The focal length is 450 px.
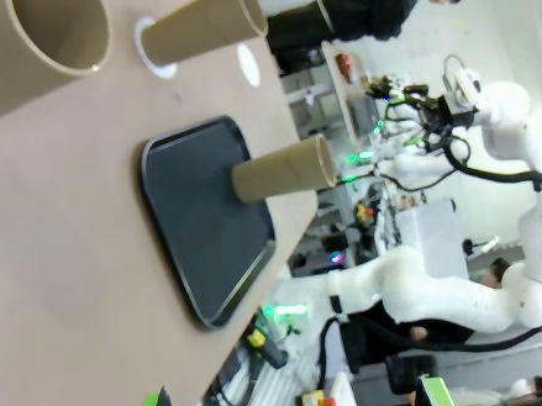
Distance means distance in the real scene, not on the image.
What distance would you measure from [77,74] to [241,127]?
635 millimetres

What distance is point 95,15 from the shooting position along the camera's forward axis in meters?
0.256

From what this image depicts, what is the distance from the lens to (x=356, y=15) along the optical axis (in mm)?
2537

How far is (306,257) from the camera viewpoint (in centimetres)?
312.4

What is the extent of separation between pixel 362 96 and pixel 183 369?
230.8 centimetres

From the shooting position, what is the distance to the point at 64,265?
378mm

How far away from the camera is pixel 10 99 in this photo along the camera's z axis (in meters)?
0.228

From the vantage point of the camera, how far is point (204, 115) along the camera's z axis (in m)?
0.718

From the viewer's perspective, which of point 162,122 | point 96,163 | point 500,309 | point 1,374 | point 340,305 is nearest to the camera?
point 1,374

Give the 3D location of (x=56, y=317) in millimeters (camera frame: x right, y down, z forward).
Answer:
(-187, 97, 352)

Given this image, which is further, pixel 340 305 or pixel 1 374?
pixel 340 305

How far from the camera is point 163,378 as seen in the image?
463 millimetres

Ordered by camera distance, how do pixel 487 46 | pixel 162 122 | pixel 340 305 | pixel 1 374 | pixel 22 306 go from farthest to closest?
pixel 487 46 > pixel 340 305 > pixel 162 122 > pixel 22 306 > pixel 1 374

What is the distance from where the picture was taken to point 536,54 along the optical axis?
12.218ft

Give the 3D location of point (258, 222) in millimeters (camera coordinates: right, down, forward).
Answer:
(-22, 35, 811)

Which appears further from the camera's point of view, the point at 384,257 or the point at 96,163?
the point at 384,257

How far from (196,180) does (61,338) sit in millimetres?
338

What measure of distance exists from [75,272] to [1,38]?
0.254 meters

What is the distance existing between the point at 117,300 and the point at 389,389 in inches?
129.27

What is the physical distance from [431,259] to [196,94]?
205.4 cm

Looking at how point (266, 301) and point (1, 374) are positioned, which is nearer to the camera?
point (1, 374)

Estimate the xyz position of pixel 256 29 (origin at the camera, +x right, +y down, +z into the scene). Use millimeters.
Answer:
(-18, -224, 552)

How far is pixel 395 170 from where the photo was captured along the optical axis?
2.453m
